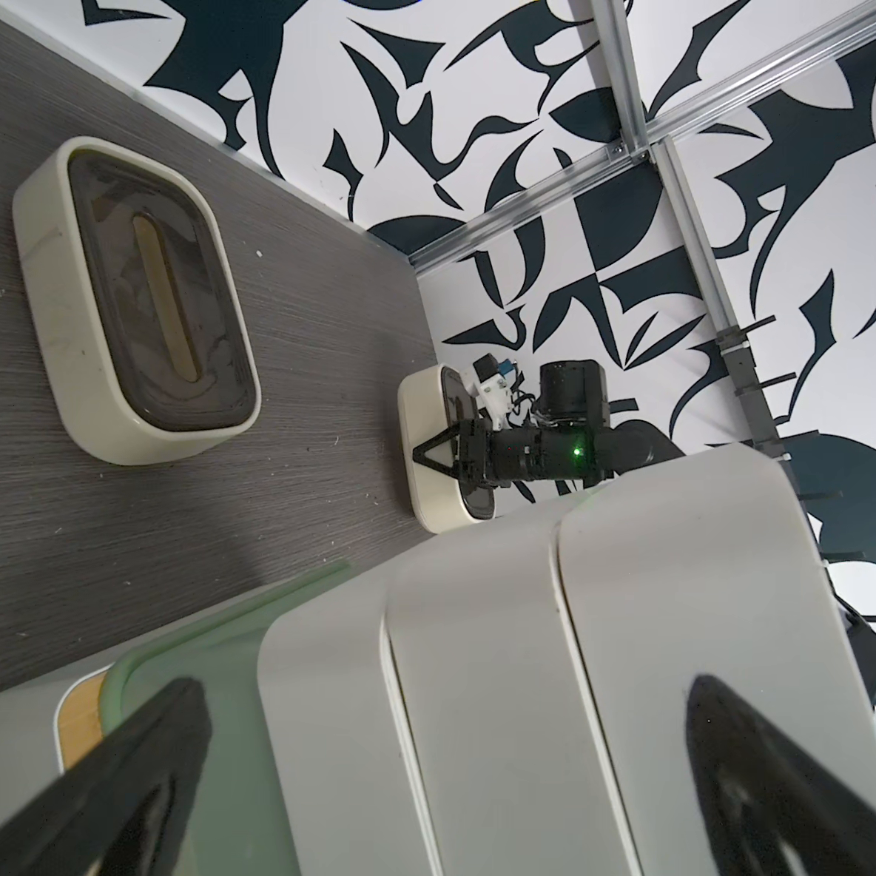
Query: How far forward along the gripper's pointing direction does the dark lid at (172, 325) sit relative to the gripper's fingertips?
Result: 27.3 cm
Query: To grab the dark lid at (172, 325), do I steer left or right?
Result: left
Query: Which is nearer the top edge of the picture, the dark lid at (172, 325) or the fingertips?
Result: the dark lid at (172, 325)
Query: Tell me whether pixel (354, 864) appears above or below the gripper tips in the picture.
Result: below
